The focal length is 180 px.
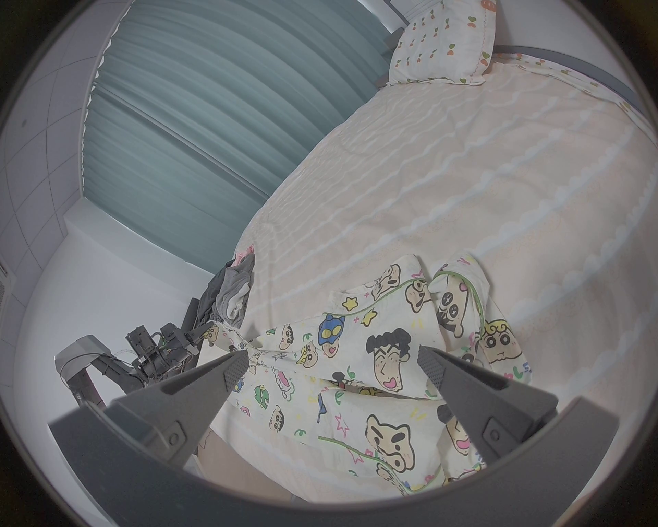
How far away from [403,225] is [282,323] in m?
0.29

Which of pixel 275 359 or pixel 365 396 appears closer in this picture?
pixel 365 396

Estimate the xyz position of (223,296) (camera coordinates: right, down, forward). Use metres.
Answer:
(-0.378, 0.116, 0.574)

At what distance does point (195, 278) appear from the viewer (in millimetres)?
2170

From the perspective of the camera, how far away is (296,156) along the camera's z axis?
1.35 metres

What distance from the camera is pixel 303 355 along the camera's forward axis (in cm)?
23.7

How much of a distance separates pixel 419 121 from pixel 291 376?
0.59 metres

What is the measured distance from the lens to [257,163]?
1.36 metres

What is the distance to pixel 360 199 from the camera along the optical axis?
357mm

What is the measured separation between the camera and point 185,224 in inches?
68.10

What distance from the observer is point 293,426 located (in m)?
0.20

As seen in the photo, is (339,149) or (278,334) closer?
(278,334)

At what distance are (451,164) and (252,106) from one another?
1.51m

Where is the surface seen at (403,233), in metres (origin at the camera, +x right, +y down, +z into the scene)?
(0.105, -0.043, 0.237)

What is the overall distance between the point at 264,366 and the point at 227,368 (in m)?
0.27

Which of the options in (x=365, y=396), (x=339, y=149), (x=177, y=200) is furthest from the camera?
(x=177, y=200)

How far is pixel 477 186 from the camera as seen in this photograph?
0.17 meters

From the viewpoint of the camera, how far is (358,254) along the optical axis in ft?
0.94

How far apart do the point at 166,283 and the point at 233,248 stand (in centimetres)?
108.1

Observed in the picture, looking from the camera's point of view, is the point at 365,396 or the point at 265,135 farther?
the point at 265,135

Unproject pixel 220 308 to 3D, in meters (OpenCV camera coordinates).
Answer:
(-0.388, 0.160, 0.566)

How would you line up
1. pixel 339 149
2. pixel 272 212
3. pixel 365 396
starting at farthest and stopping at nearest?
pixel 272 212
pixel 339 149
pixel 365 396

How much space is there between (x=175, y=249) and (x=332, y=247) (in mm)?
2652
